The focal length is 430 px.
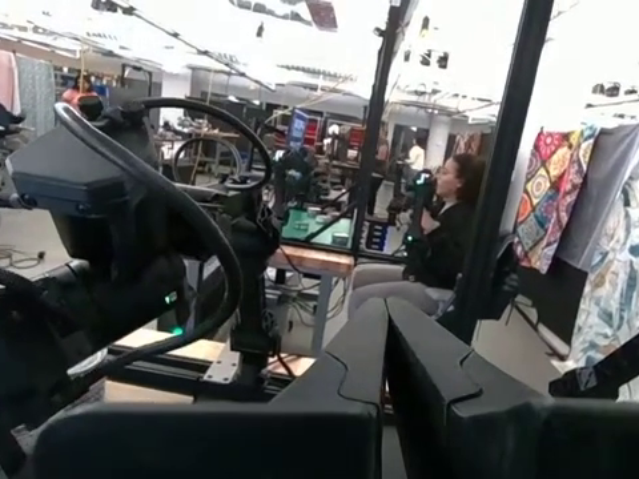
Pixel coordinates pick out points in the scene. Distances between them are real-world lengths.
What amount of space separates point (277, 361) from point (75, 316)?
0.674m

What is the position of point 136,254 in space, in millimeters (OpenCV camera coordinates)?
(-105, 9, 254)

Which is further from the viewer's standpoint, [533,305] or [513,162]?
[533,305]

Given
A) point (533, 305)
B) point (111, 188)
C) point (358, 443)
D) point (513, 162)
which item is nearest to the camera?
point (358, 443)

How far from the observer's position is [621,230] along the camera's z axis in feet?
9.981

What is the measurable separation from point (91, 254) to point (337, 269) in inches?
63.14

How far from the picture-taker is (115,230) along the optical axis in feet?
0.771

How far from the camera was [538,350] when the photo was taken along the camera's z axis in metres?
3.430

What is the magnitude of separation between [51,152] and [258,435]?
235mm

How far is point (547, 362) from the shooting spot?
3241mm

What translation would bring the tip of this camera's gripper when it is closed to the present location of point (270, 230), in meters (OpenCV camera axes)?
(-0.082, -0.032, 0.483)

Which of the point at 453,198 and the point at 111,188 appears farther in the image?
the point at 453,198

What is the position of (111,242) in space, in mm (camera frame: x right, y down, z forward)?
(-114, 2, 243)

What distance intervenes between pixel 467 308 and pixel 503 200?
195 mm

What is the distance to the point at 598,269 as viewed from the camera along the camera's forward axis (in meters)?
3.165

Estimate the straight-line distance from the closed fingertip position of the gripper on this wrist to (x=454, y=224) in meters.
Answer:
2.060

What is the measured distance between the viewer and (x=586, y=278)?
3.296 m

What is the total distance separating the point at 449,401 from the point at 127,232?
0.219 meters

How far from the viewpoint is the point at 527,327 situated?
3.868 metres

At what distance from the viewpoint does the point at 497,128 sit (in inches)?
26.55

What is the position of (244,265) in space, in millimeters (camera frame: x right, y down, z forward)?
(-101, 35, 596)

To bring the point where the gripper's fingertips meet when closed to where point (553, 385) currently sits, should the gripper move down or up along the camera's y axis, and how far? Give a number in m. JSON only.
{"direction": "down", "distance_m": 0.263}

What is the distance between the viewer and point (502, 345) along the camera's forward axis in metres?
3.416

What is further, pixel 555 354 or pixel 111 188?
pixel 555 354

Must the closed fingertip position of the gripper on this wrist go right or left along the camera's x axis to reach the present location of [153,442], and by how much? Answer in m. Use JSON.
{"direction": "left", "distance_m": 0.031}

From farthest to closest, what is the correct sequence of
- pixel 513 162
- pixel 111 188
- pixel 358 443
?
1. pixel 513 162
2. pixel 111 188
3. pixel 358 443

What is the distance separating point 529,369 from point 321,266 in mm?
2184
